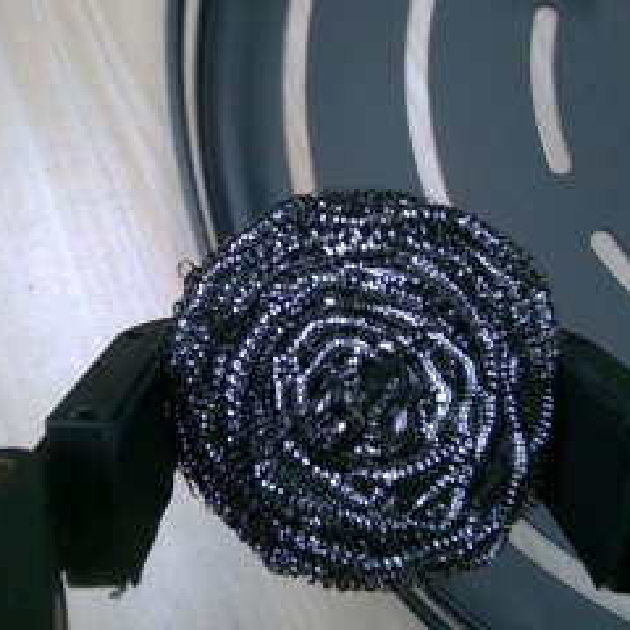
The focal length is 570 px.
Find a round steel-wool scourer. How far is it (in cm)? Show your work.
Pixel: (366, 339)
Edges: (175, 379), (550, 399)
Apparent span = sqrt((550 - 175)^2 + (399 - 379)^2) = 376 px
Real span: about 4.8 cm
Distance from the camera = focal length * real span / apparent span = 570 * 4.8 / 376 = 7.3 cm
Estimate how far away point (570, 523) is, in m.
0.08
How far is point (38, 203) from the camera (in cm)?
19.2
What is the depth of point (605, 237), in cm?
17.6
